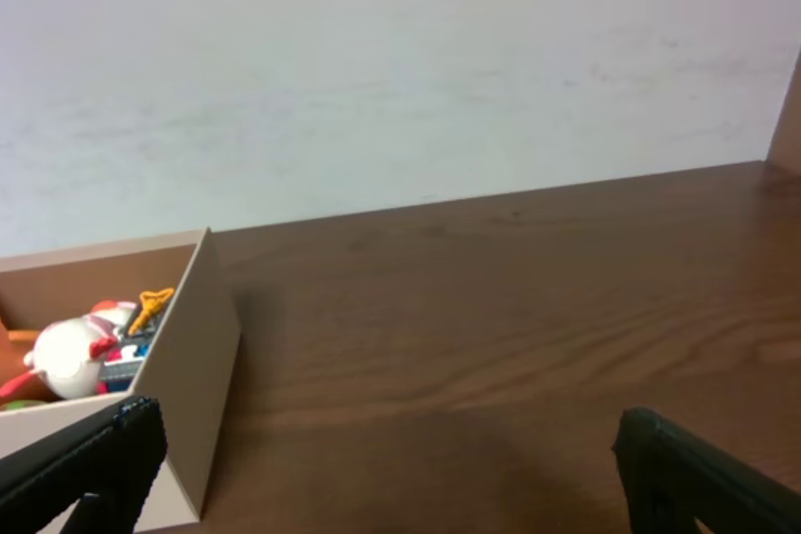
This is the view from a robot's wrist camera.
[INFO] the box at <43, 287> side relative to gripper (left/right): Left
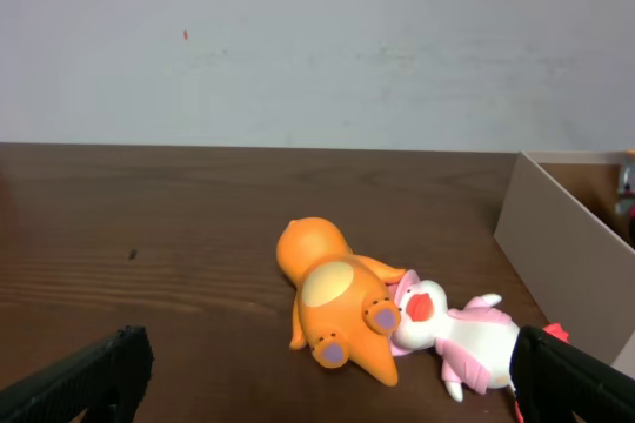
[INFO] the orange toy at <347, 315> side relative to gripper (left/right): Right
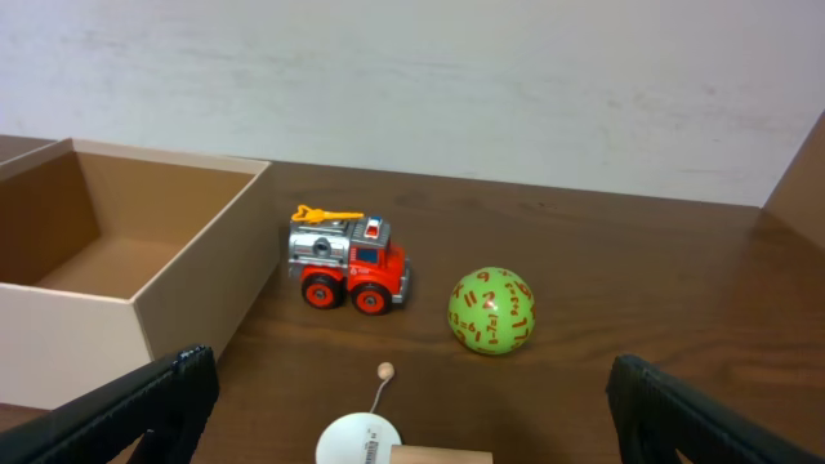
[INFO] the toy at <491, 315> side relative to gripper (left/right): Right
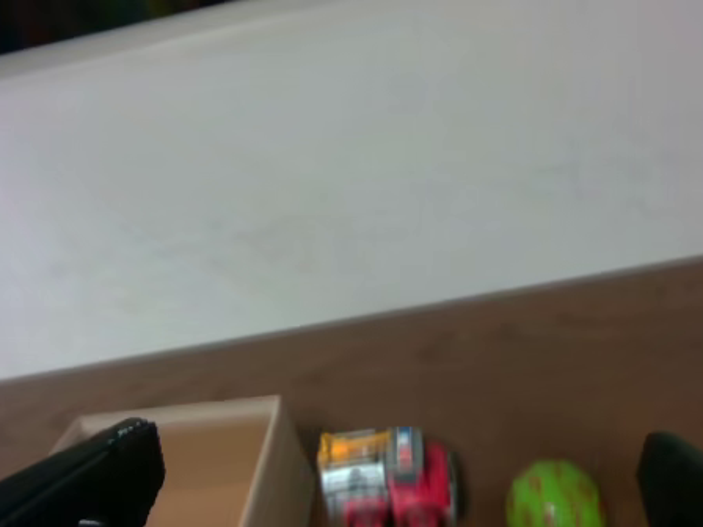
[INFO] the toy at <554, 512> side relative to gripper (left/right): Right
